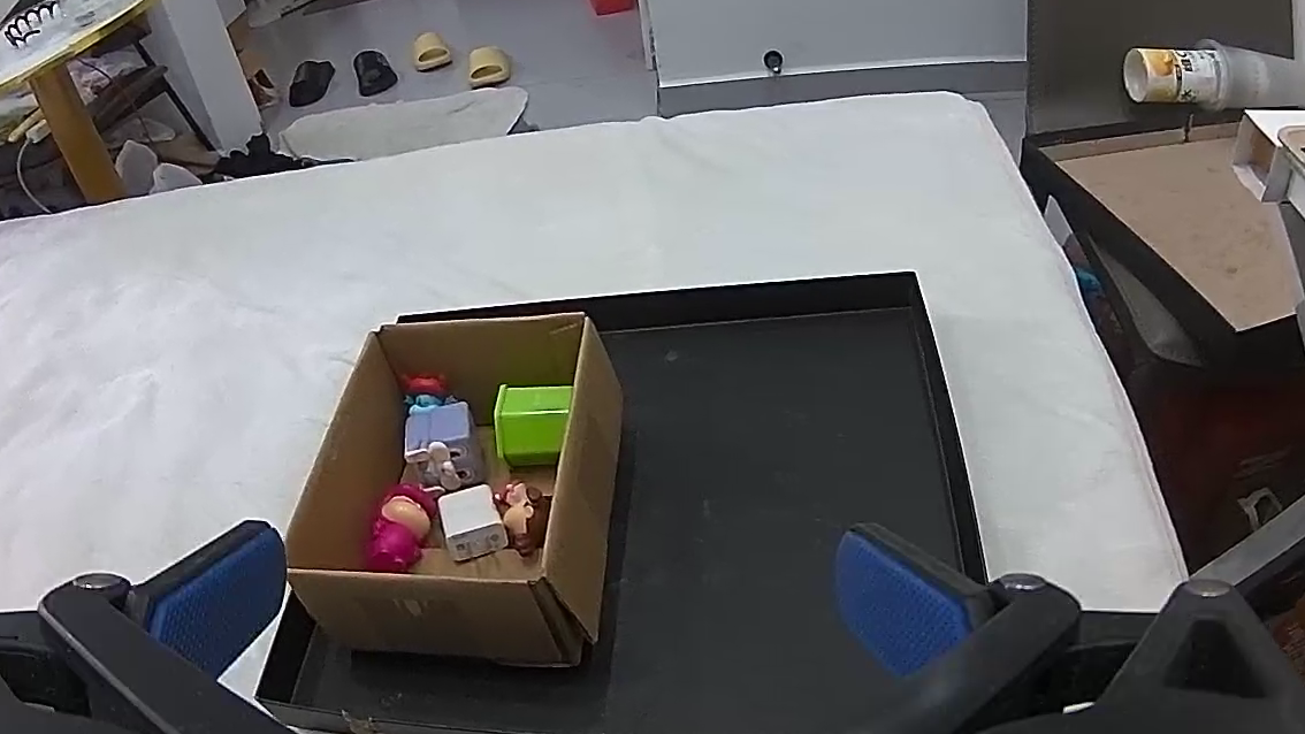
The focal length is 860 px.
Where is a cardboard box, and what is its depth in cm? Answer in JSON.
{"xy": [518, 610], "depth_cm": 42.4}
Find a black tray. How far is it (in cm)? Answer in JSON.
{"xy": [722, 651], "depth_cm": 46.6}
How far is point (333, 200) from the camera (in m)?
0.994
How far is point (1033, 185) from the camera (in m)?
0.795
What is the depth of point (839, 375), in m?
0.612
